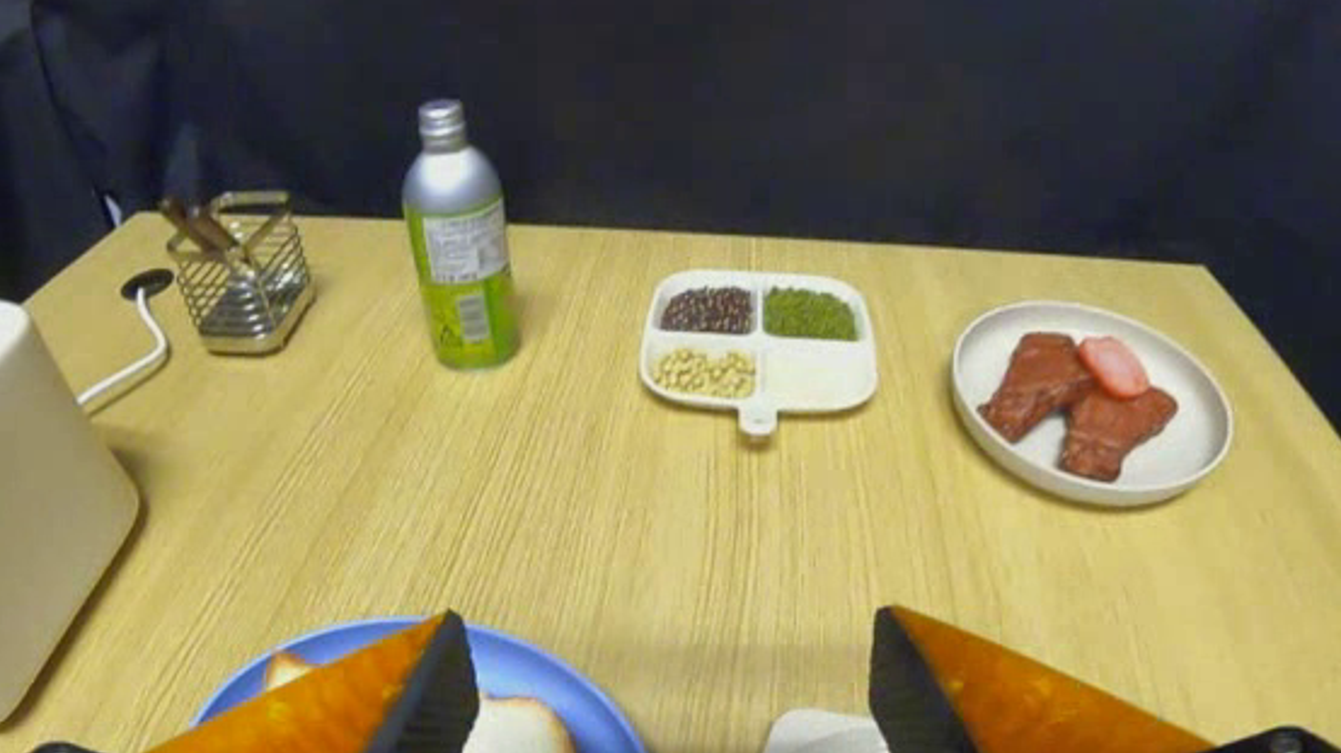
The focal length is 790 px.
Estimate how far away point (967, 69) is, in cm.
65.5
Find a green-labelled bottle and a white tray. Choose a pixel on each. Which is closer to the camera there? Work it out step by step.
Green-labelled bottle: pixel (453, 187), depth ≈ 46.9 cm
White tray: pixel (809, 376), depth ≈ 52.0 cm
Comparison: 46.9 < 52.0
Closer: green-labelled bottle
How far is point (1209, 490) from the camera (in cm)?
42.3
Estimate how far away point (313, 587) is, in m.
0.37
